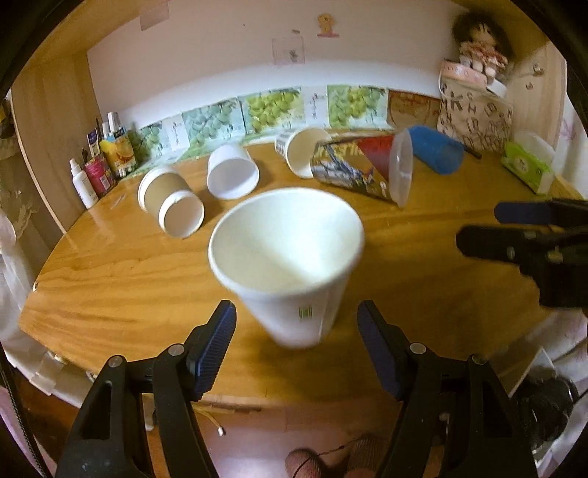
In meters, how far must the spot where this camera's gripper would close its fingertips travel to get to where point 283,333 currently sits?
0.02

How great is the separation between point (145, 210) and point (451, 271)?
348mm

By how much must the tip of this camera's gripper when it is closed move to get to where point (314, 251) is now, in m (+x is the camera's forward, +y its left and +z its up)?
(0.007, -0.013, 0.032)

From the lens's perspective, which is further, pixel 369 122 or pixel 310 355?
pixel 369 122

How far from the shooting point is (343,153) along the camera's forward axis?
0.23 meters

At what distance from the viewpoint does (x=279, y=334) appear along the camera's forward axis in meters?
0.12

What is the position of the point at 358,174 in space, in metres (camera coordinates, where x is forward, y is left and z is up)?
(0.225, -0.068, 0.076)

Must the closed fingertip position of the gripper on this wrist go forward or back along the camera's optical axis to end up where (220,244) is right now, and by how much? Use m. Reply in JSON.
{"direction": "back", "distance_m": 0.023}

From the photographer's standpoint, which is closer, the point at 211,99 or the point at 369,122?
the point at 211,99

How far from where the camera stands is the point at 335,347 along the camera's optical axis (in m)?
0.14

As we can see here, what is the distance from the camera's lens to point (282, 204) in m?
0.13

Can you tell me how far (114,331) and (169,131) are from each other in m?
0.52

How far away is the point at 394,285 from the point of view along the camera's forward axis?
0.17 meters

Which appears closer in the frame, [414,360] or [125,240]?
[414,360]

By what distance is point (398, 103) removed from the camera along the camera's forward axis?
0.45 m

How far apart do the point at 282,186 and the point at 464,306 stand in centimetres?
25.6

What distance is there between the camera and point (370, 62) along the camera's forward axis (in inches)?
14.99

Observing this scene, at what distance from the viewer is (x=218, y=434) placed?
0.335 ft

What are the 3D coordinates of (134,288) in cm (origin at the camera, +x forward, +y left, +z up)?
(19.4, 17.1, -4.5)

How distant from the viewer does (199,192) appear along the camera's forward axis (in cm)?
31.5

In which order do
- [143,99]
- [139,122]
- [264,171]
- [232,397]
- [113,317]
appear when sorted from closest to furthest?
1. [232,397]
2. [113,317]
3. [264,171]
4. [143,99]
5. [139,122]

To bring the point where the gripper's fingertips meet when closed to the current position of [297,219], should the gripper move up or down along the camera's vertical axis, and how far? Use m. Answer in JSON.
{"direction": "up", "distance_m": 0.050}

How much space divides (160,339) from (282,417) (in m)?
0.12

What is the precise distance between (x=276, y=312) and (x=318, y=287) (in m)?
0.02

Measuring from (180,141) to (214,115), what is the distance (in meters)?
0.12

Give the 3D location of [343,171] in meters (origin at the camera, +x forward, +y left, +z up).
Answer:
(0.238, -0.054, 0.083)

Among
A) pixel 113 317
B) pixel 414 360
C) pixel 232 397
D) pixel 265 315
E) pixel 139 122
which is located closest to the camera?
pixel 414 360
